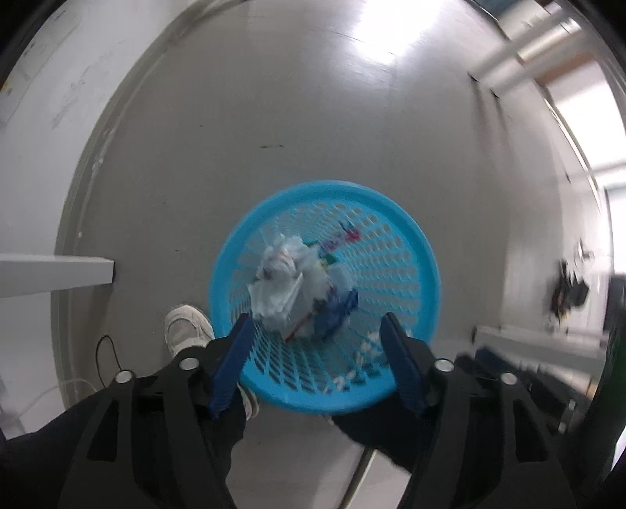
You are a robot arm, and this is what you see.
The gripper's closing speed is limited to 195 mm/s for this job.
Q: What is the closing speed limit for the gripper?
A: 195 mm/s
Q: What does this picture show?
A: A wide-angle view looks down past a gripper's two jaws at a blue perforated basket with crumpled trash inside, with a person's shoe nearby.
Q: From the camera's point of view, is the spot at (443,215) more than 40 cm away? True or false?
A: true
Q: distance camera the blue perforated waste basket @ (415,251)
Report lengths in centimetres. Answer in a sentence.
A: The photo places the blue perforated waste basket @ (415,251) at a depth of 28.6 cm.
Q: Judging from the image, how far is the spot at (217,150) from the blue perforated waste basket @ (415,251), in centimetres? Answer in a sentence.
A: The direct distance between the spot at (217,150) and the blue perforated waste basket @ (415,251) works out to 44.9 cm.
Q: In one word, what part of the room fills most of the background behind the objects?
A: Floor
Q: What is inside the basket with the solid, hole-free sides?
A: The basket's sides are actually full of holes, and it holds crumpled plastic and other litter.
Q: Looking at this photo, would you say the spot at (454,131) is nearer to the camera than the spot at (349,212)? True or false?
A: false
